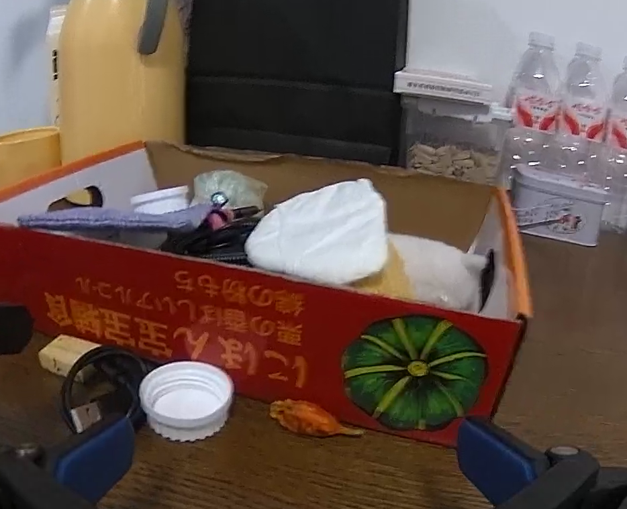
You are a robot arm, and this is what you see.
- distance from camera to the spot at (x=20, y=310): 162mm
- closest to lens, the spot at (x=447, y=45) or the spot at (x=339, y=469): the spot at (x=339, y=469)
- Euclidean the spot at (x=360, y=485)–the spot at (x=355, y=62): 443mm
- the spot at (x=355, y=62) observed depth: 510mm
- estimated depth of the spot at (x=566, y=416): 229mm
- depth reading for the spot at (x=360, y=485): 186mm
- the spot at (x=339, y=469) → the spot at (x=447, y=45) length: 553mm
